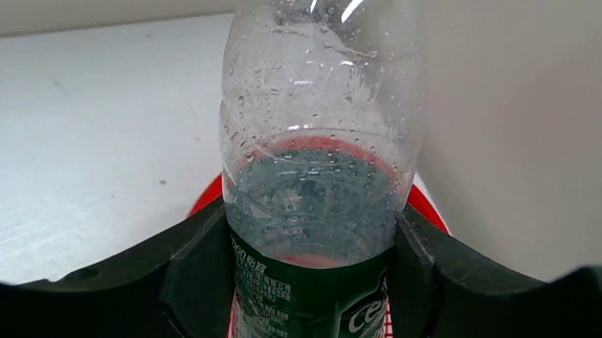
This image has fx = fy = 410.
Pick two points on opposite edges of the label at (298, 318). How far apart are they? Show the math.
Physical size: about 4.8 cm
Endpoints: (233, 311), (381, 329)
Size in pixels = sqrt((381 - 233)^2 + (329 - 311)^2) = 149 px
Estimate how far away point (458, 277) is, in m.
0.071
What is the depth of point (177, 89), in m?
0.524
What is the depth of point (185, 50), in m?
0.553
